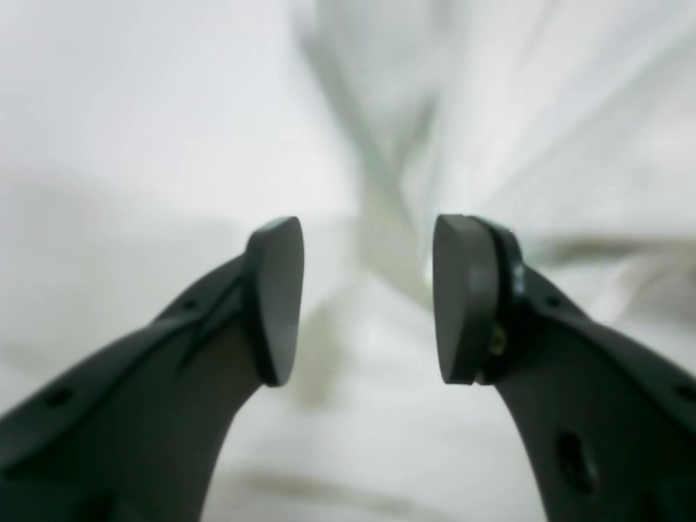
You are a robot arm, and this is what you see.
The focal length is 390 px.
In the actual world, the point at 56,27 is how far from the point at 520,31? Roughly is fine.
8 inches
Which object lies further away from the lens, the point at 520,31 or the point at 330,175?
the point at 330,175
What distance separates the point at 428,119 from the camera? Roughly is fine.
6 inches
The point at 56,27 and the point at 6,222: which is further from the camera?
the point at 6,222
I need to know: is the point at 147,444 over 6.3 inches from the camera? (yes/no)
no
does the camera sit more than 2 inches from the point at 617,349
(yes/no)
yes
